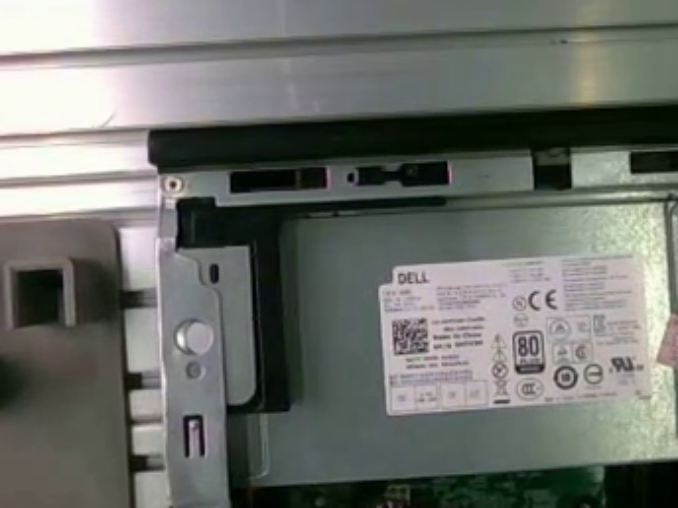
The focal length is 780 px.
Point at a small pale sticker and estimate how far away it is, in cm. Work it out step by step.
Position in the image: (519, 331)
Edge pixels: (384, 341), (645, 324)
Apparent size = √((645 − 384)² + (341 − 324)²) = 262 px
Real size ≈ 7.6 cm
Distance = focal length × real size ÷ apparent size = 780 × 7.6 ÷ 262 = 22.6 cm
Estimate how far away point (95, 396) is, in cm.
37.4
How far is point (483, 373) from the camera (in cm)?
22.4
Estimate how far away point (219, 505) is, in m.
0.209
